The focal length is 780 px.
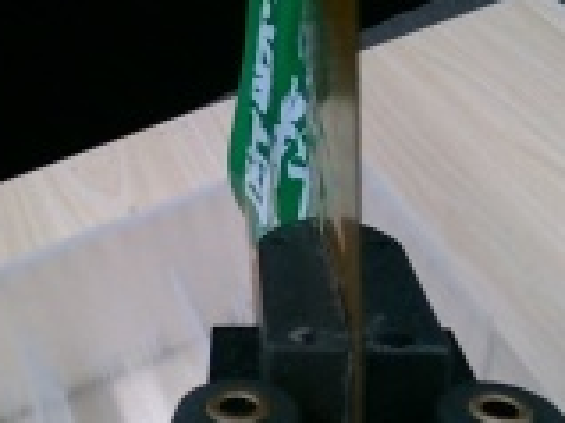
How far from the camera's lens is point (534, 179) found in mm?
465

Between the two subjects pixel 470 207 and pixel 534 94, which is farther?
pixel 534 94

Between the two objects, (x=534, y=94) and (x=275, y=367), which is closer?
(x=275, y=367)

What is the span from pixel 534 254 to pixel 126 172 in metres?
0.250

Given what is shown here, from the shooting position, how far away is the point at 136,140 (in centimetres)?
51.0

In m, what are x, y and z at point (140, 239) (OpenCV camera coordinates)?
(-0.065, 0.013, 0.350)

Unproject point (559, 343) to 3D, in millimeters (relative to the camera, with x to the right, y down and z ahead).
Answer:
(137, 65, 390)

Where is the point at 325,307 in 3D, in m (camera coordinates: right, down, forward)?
(0.005, 0.011, 0.085)

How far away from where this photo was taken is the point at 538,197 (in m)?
0.455

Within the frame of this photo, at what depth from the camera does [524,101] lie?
512 mm

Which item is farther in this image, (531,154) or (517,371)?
(531,154)

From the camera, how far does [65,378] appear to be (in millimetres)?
382

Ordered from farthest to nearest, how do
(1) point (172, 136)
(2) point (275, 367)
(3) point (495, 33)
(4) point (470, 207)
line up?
(3) point (495, 33)
(1) point (172, 136)
(4) point (470, 207)
(2) point (275, 367)

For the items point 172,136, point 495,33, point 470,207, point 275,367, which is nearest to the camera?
point 275,367

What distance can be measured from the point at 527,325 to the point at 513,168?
112 mm

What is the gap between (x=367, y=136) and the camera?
1.648ft

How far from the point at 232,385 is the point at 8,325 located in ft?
0.981

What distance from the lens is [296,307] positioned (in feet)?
0.279

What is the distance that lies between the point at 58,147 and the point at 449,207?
0.648 m

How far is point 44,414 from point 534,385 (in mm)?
240

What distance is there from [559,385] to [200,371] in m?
0.174

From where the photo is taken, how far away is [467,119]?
0.504 metres

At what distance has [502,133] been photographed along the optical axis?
19.41 inches
